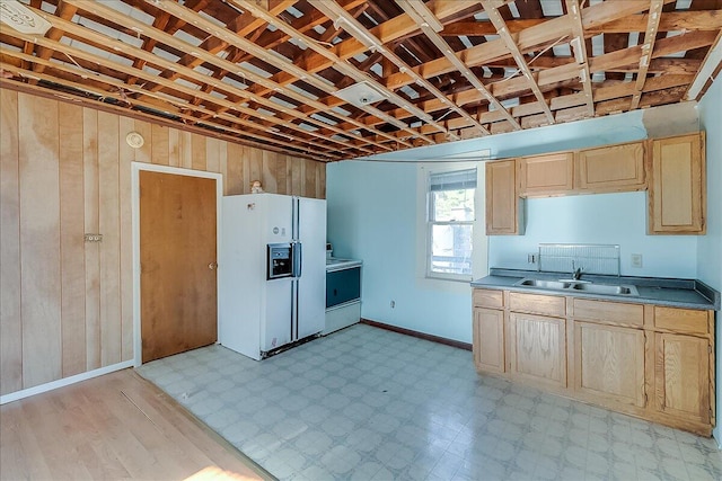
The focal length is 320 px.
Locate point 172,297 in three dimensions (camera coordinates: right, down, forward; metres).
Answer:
(-2.17, 0.66, 3.71)

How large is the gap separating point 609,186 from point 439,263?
2.02 m

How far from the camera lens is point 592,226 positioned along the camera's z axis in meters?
3.22

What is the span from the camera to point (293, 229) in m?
3.99

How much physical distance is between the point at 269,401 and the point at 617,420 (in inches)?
110

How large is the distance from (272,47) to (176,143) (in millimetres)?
2233

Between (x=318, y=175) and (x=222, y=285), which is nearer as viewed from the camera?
(x=222, y=285)

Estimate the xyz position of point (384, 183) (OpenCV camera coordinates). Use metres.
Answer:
(0.34, -0.86, 4.81)

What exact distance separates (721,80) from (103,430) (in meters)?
4.98

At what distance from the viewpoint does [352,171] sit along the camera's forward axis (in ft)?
17.0

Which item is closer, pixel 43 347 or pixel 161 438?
pixel 161 438

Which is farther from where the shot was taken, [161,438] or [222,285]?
[222,285]

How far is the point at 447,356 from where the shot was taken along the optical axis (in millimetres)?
3752

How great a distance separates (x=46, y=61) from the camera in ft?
7.22

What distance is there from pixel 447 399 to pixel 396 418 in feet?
1.80

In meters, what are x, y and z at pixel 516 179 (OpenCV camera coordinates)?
(1.62, -0.64, 3.39)

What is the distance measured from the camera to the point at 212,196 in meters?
4.04

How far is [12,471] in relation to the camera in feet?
6.45

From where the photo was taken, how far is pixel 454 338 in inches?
162

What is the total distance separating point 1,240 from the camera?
105 inches

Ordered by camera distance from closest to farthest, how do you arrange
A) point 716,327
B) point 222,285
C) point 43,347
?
1. point 716,327
2. point 43,347
3. point 222,285

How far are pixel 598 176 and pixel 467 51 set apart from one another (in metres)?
1.78

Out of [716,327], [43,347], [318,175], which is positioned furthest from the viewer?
[318,175]
